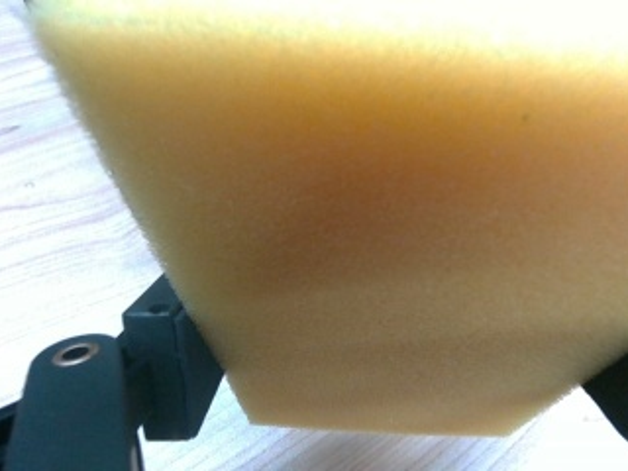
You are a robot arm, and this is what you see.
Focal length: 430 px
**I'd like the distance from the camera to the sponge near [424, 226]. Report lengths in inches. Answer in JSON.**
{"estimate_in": 1.8}

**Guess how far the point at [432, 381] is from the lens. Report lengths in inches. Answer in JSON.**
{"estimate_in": 3.1}

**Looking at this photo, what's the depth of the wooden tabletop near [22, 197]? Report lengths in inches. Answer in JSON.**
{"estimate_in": 8.8}

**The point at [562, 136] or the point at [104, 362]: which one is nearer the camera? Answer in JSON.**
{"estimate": "point at [562, 136]"}

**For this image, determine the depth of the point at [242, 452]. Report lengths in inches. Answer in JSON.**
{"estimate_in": 6.0}

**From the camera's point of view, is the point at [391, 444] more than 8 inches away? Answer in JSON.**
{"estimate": false}

